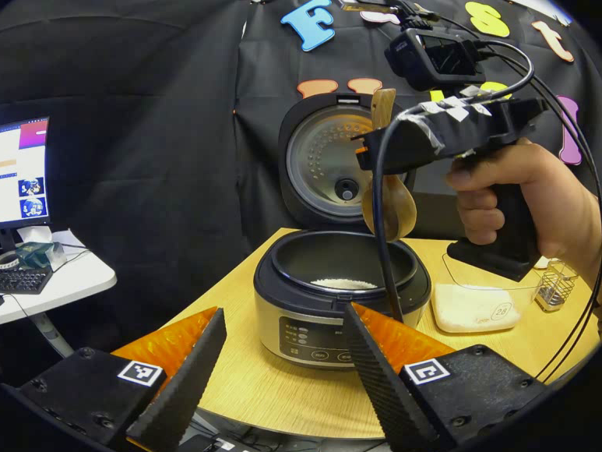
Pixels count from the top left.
Input: The wall located at x=135, y=96 vs the point at x=491, y=170: how much deeper into the scene is the first? Tell me briefly.
Output: Looks like 444 millimetres.
Input: What distance separates the table located at x=275, y=384 from the camera? Answer in a sentence.
Output: The camera is 249 millimetres from the table located at x=275, y=384.
Input: Pick the nearer of the point at x=358, y=118 and the point at x=251, y=273. Answer in a sentence.
Output: The point at x=358, y=118 is closest.
